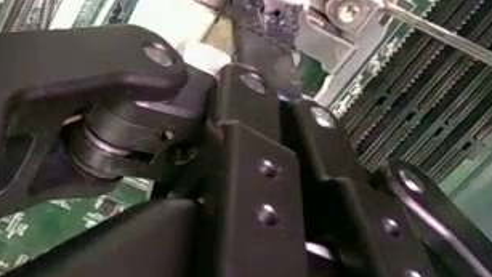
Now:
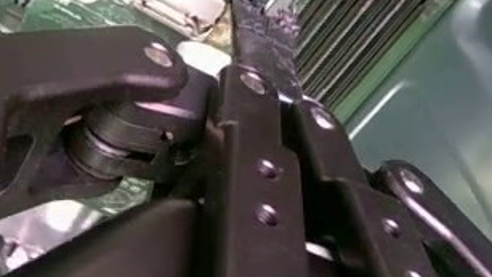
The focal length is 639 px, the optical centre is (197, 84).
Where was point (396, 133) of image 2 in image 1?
out of view
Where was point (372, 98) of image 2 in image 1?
hidden
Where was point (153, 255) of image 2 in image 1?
on the gripper
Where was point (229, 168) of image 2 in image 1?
on the gripper
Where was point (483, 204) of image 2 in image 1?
out of view
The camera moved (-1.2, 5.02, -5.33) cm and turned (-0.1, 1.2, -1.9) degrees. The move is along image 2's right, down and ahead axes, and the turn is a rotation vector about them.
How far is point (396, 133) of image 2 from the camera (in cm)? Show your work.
Match in image 1: out of view, so can't triangulate
Depth by eye: about 23.7 cm
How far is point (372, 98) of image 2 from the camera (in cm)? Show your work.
Match in image 1: hidden, so can't triangulate
Depth by eye: about 25.7 cm
